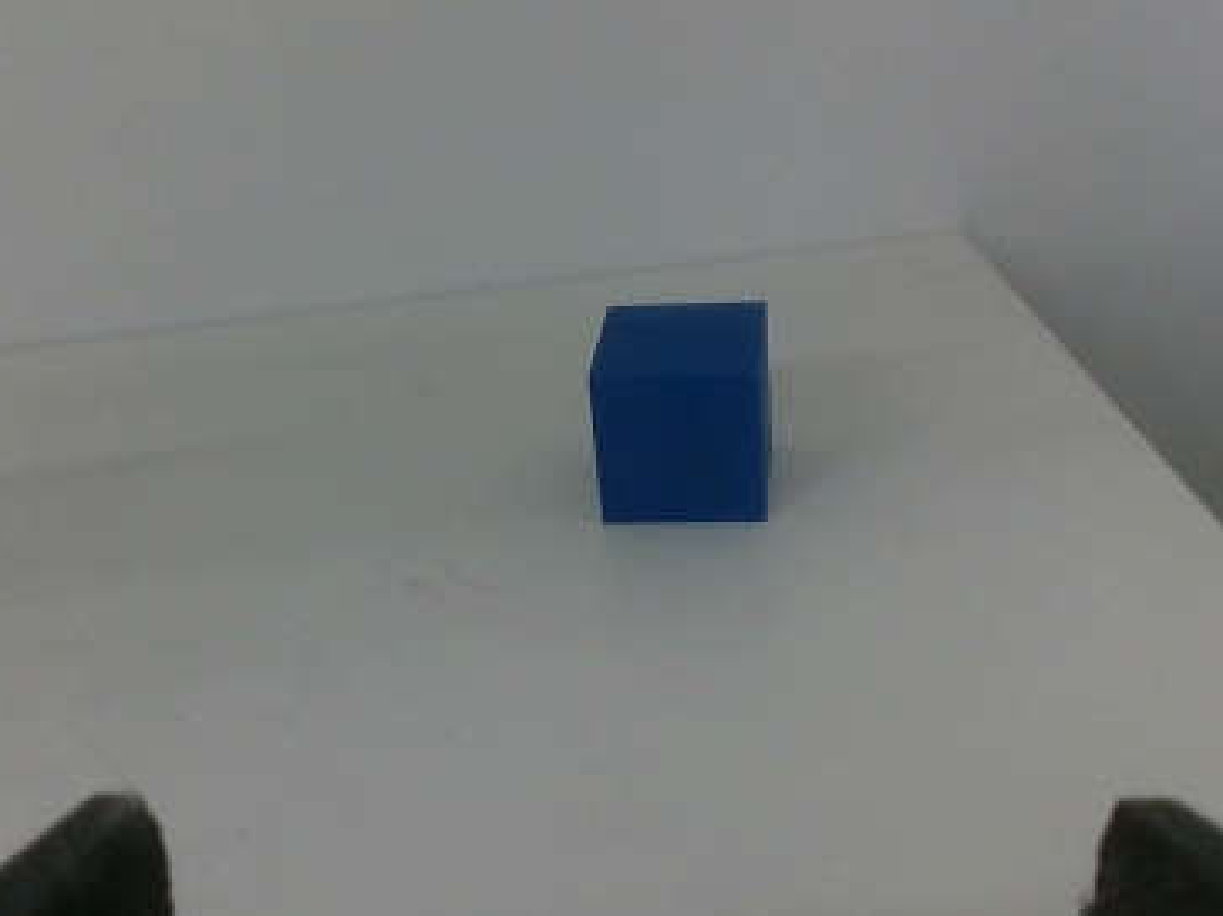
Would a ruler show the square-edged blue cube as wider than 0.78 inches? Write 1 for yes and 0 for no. 1
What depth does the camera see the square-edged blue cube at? Roughly 17.2 inches.
